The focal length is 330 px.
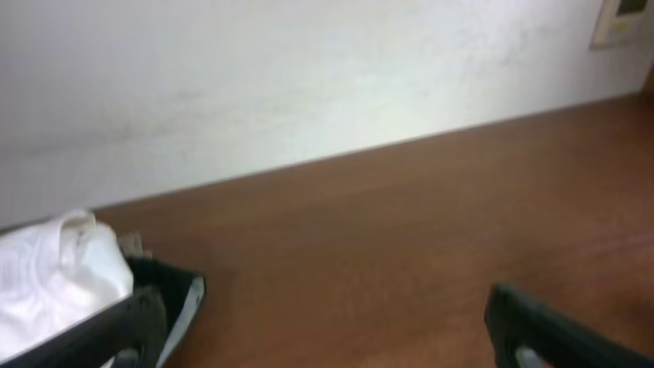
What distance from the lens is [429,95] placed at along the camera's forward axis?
0.69 meters

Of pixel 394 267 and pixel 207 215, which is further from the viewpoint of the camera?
pixel 207 215

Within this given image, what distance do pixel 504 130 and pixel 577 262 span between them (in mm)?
409

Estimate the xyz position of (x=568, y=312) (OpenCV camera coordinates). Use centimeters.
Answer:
(24.6, 13.1, 33.6)

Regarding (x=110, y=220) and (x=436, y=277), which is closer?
(x=436, y=277)

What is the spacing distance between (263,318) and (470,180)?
1.334 ft

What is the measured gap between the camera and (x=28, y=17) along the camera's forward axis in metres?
0.46

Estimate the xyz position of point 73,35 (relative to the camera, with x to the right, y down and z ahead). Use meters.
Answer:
(-0.371, -0.216, 0.476)

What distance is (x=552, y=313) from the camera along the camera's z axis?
73 mm

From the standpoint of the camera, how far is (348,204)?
21.08 inches

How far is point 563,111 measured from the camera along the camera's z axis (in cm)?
79.1

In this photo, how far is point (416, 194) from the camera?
545 millimetres

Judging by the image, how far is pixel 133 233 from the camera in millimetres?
517

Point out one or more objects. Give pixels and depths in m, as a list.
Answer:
- wall (552, 51): 0.721 m

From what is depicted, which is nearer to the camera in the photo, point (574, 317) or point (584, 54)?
point (574, 317)

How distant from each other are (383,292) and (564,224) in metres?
0.28

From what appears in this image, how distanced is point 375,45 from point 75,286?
1.842ft

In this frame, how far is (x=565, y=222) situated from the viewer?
455mm
